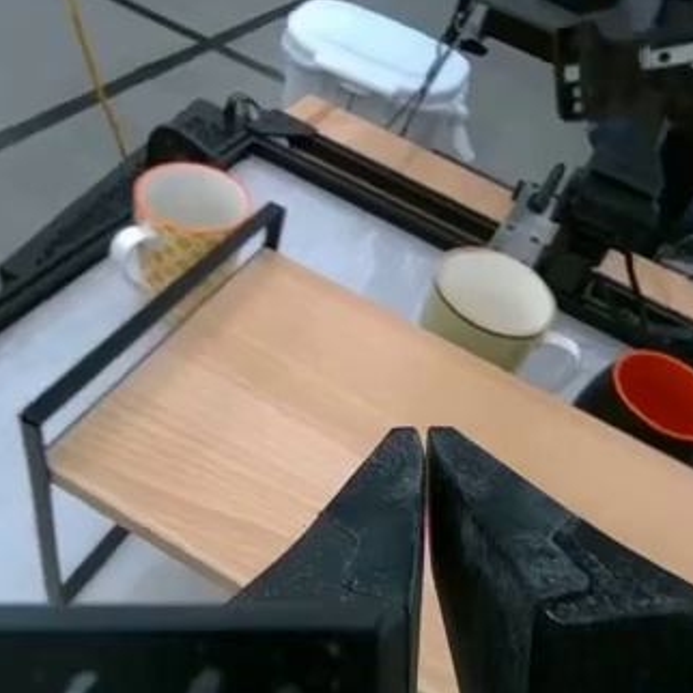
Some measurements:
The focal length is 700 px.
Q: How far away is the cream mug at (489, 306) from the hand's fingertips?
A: The gap from the gripper tips to the cream mug at (489, 306) is around 419 millimeters.
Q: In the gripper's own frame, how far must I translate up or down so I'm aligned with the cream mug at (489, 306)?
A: The up/down move of the end effector in its own frame that lines it up with the cream mug at (489, 306) is 100 millimeters down.
